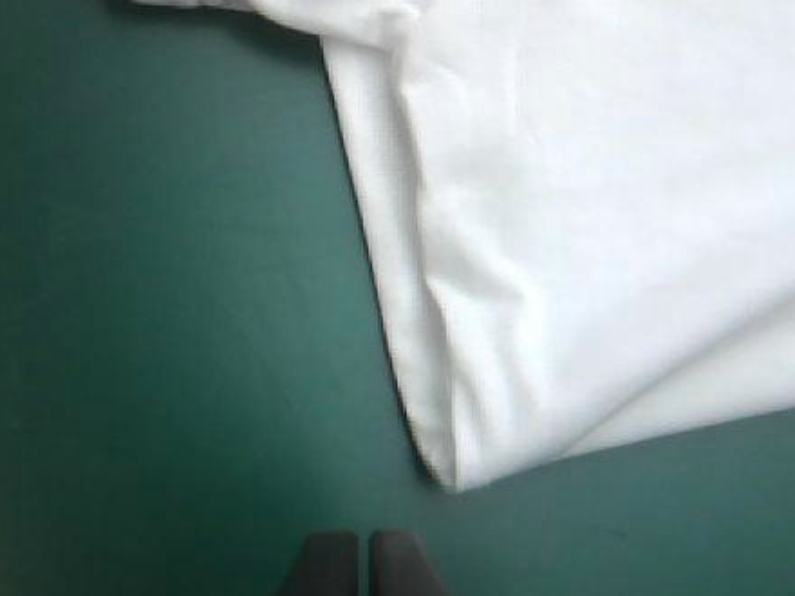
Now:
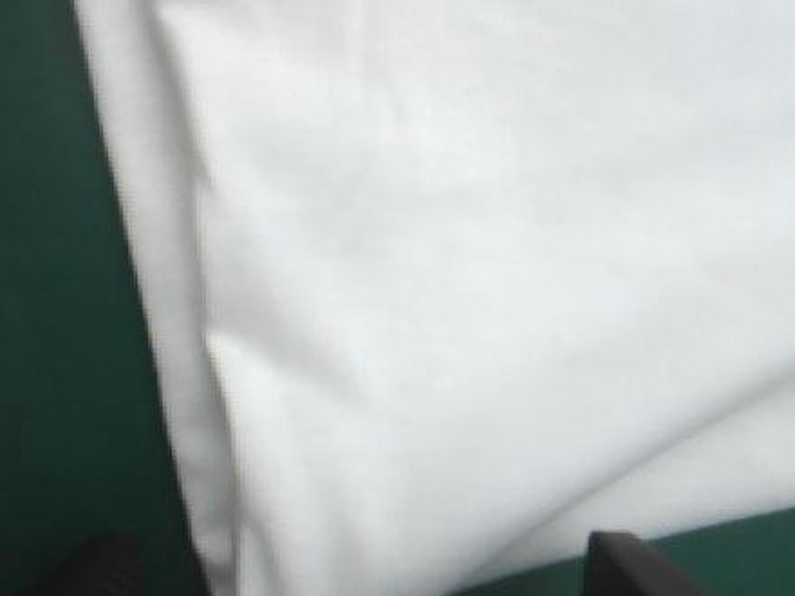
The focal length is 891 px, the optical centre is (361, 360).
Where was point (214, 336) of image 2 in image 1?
[429, 278]
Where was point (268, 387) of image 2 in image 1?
[465, 302]
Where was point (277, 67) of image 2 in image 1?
[463, 119]
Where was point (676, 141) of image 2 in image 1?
[710, 159]
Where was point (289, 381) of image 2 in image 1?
[478, 301]
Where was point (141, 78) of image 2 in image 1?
[384, 127]
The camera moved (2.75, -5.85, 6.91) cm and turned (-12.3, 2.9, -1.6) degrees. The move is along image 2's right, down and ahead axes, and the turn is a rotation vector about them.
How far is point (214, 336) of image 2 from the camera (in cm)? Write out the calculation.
Same point in image 1: (429, 278)
Lens distortion: small
With the camera's turn undone = (429, 278) rotated by (12.3, -2.9, 1.6) degrees = (391, 80)
Parallax in y = 80 − 336 = -256 px
Pixels from centre = 80 − 360 = -280 px
Depth = (focal length × move down − pixels from centre × move ahead) / parallax = (891 × (-5.85) − (-280) × 6.91) / (-256) = (-5212.35 − (-1934.8)) / (-256) = -3277.55 / (-256) = 12.8 cm
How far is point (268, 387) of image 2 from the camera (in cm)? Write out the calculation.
Same point in image 1: (465, 302)
Lens distortion: small
With the camera's turn undone = (465, 302) rotated by (12.3, -2.9, 1.6) degrees = (427, 107)
Parallax in y = 107 − 387 = -280 px
Pixels from centre = 107 − 360 = -253 px
Depth = (focal length × move down − pixels from centre × move ahead) / parallax = (891 × (-5.85) − (-253) × 6.91) / (-280) = (-5212.35 − (-1748.23)) / (-280) = -3464.12 / (-280) = 12.4 cm
